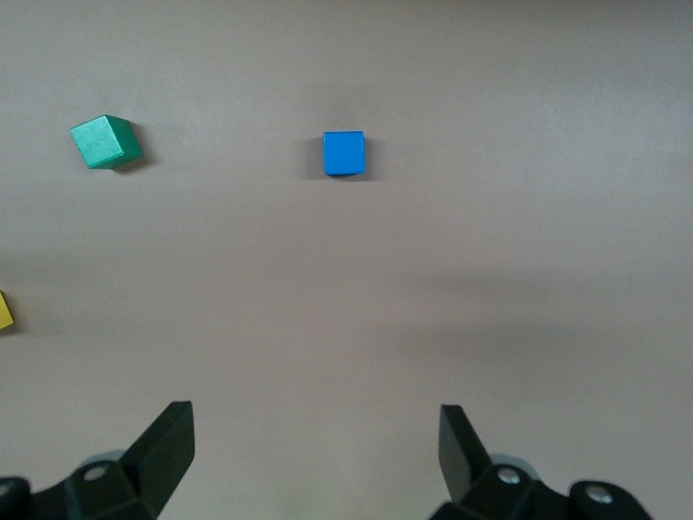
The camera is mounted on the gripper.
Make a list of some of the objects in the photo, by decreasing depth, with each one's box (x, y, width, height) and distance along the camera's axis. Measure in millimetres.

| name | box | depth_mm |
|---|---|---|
| yellow cube | [0, 291, 14, 38] | 565 |
| blue cube | [323, 131, 43, 46] | 502 |
| green cube | [70, 115, 73, 54] | 490 |

